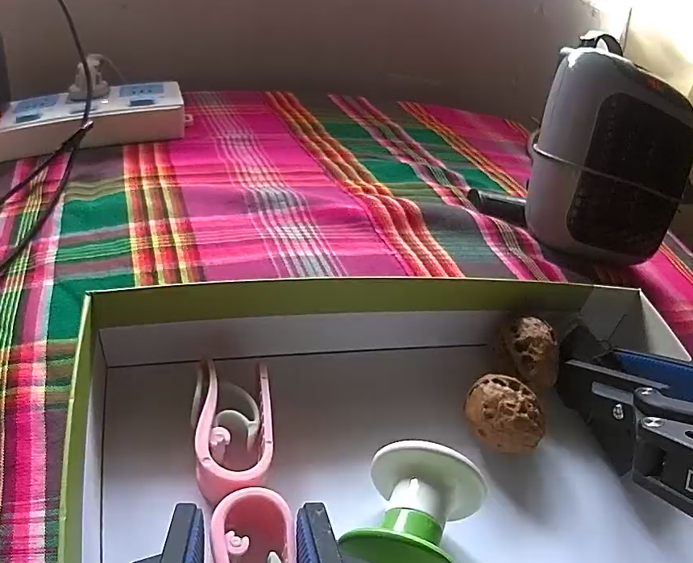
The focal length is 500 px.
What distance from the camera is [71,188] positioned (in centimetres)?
25.6

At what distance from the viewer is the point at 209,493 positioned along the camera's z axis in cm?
12.1

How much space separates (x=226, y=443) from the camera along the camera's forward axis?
0.129m

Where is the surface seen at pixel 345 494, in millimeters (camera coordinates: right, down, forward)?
(1, 63, 139)

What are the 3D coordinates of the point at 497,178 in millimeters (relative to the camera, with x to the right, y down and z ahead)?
(123, -87, 386)

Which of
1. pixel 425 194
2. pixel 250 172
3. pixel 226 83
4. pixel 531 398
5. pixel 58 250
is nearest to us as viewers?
pixel 531 398

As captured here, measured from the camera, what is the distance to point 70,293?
184mm

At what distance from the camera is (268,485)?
0.136 m

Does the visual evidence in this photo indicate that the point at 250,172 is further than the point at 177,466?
Yes

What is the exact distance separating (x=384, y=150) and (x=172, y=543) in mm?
335

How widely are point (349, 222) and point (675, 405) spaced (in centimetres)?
18.5

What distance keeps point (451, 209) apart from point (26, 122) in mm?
286

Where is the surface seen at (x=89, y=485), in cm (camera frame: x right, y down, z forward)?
(-6.6, 5.1, 10.7)

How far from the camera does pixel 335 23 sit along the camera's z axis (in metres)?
0.502

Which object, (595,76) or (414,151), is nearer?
(595,76)

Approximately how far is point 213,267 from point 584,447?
174 millimetres

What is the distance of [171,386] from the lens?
157 millimetres

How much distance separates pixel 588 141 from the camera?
25.3cm

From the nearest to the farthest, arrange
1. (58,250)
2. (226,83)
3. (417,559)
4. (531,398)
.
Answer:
1. (417,559)
2. (531,398)
3. (58,250)
4. (226,83)

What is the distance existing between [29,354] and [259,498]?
4.26 inches

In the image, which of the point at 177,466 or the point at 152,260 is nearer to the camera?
the point at 177,466

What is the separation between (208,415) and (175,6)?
463 mm

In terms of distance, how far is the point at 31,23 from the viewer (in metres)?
0.381
